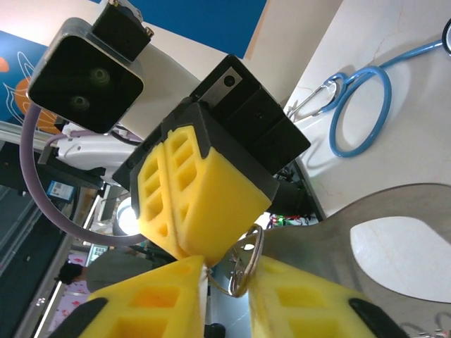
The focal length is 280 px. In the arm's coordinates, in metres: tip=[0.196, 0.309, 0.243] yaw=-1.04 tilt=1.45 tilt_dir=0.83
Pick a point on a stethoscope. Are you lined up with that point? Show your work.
Stethoscope: at (351, 82)
Where the gripper would land if lowered vertically: (228, 267)
Offset right in the image ≈ -0.039 m (as if seen from straight overhead; perspective puts the point's pixel right of the landing spot)
Offset up in the image ≈ 0.364 m
Image right, in the arm's axes = (cos(yaw), sin(yaw)) = (cos(-1.04), sin(-1.04)) = (0.506, -0.862)
Image up, in the arm's axes = (-sin(yaw), cos(yaw)) = (0.862, 0.506)
Move = offset right · image right + offset up · image up = -0.039 · (0.506, -0.862) + 0.364 · (0.862, 0.506) = (0.294, 0.218) m
Goal = tip + move = (0.196, 0.309) + (0.294, 0.218) = (0.490, 0.527) m
Distance to move = √(0.294² + 0.218²) = 0.366 m
Lined up (within 0.02 m)? 0.366 ≥ 0.02, so no
